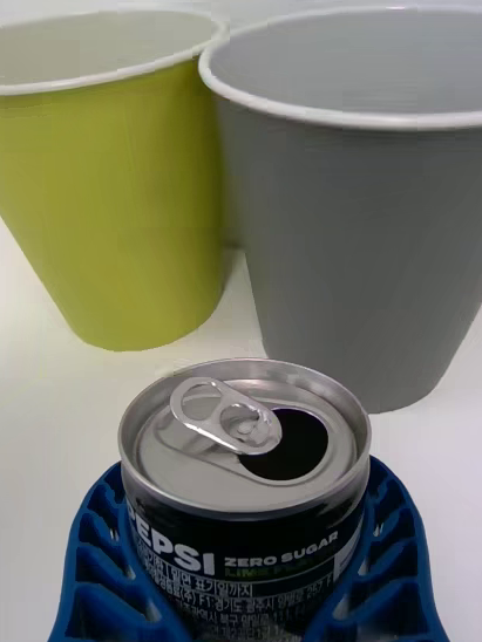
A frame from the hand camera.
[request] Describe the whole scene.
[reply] Two tapered, round containers, one yellow-green and one gray, stand side by side on a white surface. In front of them, a dark drink can is held between two blue gripper fingers at the bottom of the view.
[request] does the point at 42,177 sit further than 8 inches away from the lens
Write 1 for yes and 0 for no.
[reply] 1
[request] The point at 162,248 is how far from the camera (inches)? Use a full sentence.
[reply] From where the picture was taken, the point at 162,248 is about 13.3 inches away.
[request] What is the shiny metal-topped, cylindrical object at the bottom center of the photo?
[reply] A Pepsi Zero Sugar can
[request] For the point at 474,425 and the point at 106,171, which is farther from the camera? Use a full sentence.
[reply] Of the point at 474,425 and the point at 106,171, the camera is farther from the point at 474,425.
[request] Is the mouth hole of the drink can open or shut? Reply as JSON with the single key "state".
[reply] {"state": "open"}
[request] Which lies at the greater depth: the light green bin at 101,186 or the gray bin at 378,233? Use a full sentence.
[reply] Checking the light green bin at 101,186 against the gray bin at 378,233, the farther from the camera turns out to be the light green bin.
